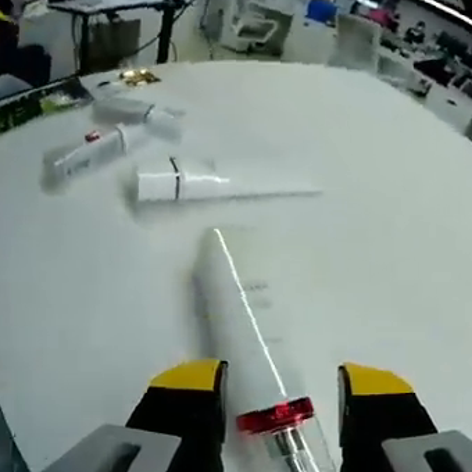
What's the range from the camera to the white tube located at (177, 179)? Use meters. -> 0.226 meters.
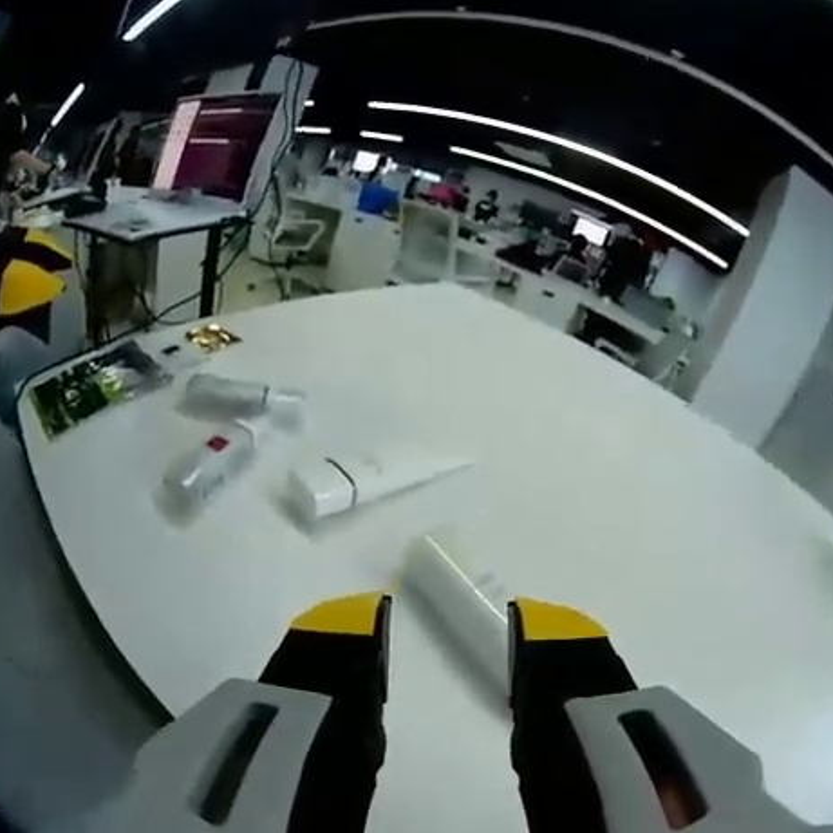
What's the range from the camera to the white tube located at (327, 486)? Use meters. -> 0.259 meters.
